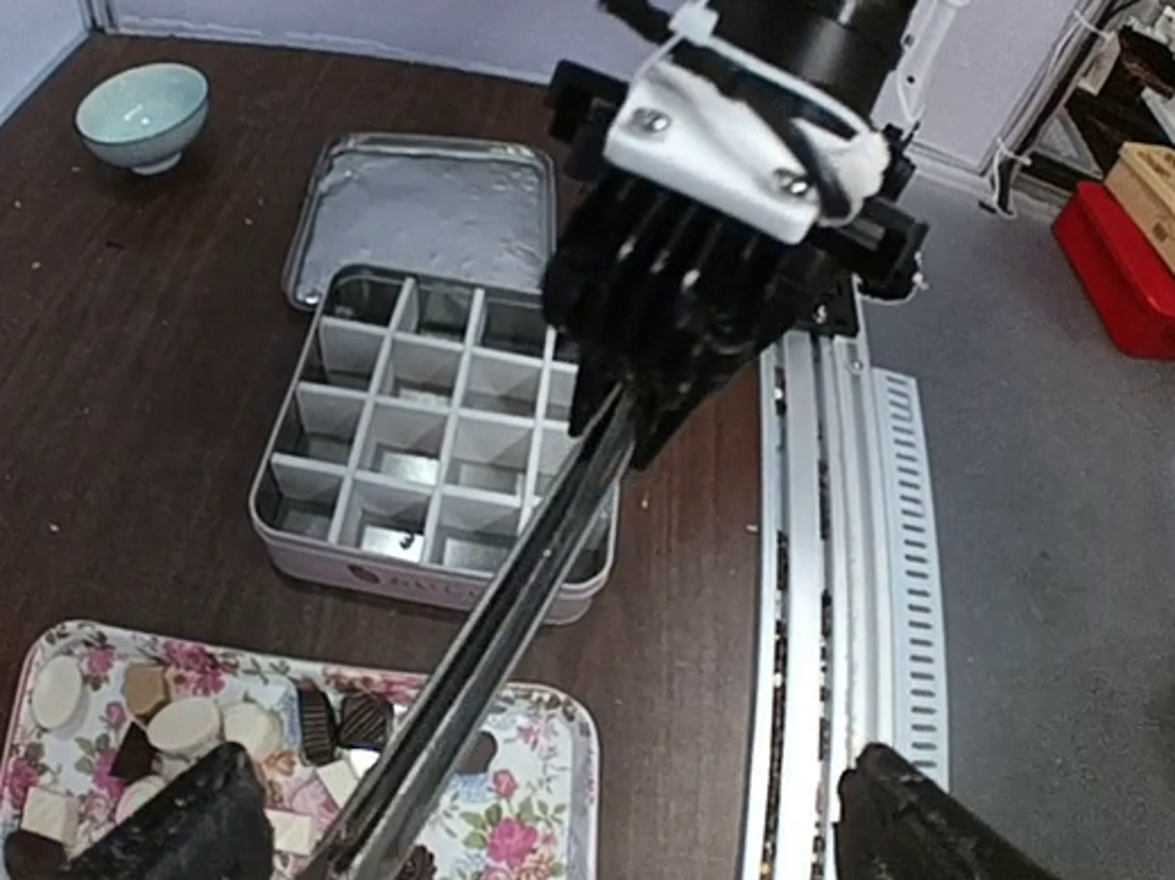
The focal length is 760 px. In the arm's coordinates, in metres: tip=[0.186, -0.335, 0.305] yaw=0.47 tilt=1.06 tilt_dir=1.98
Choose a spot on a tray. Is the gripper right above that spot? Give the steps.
Tray: pixel (508, 835)
Spot straight below the gripper: (486, 858)
Offset right in the picture ≈ 0.011 m
Offset up in the picture ≈ 0.012 m
Picture right, in the arm's axes = (cos(yaw), sin(yaw)) = (cos(0.47), sin(0.47)) = (0.892, 0.453)
Picture up, in the arm's axes = (-sin(yaw), cos(yaw)) = (-0.453, 0.892)
Move = offset right × picture right + offset up × picture up = 0.011 × (0.892, 0.453) + 0.012 × (-0.453, 0.892) = (0.004, 0.016) m
New position = tip + move = (0.186, -0.335) + (0.004, 0.016) = (0.190, -0.319) m
Length of the move = √(0.004² + 0.016²) = 0.016 m
Lined up (within 0.02 m)? 0.016 < 0.02, so yes
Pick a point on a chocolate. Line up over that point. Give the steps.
Chocolate: pixel (367, 715)
Spot straight below the gripper: (486, 858)
Offset right in the picture ≈ -0.060 m
Offset up in the picture ≈ 0.065 m
Picture right, in the arm's axes = (cos(yaw), sin(yaw)) = (cos(0.47), sin(0.47)) = (0.892, 0.453)
Picture up, in the arm's axes = (-sin(yaw), cos(yaw)) = (-0.453, 0.892)
Move = offset right × picture right + offset up × picture up = -0.060 × (0.892, 0.453) + 0.065 × (-0.453, 0.892) = (-0.083, 0.031) m
New position = tip + move = (0.186, -0.335) + (-0.083, 0.031) = (0.103, -0.304) m
Length of the move = √((-0.083)² + 0.031²) = 0.089 m
Lined up already (within 0.02 m)? 0.089 ≥ 0.02, so no
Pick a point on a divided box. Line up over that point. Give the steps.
Divided box: pixel (422, 440)
Spot straight below the gripper: (486, 858)
Offset right in the picture ≈ -0.046 m
Offset up in the picture ≈ 0.222 m
Picture right, in the arm's axes = (cos(yaw), sin(yaw)) = (cos(0.47), sin(0.47)) = (0.892, 0.453)
Picture up, in the arm's axes = (-sin(yaw), cos(yaw)) = (-0.453, 0.892)
Move = offset right × picture right + offset up × picture up = -0.046 × (0.892, 0.453) + 0.222 × (-0.453, 0.892) = (-0.142, 0.177) m
New position = tip + move = (0.186, -0.335) + (-0.142, 0.177) = (0.044, -0.158) m
Length of the move = √((-0.142)² + 0.177²) = 0.227 m
Lined up already (within 0.02 m)? 0.227 ≥ 0.02, so no
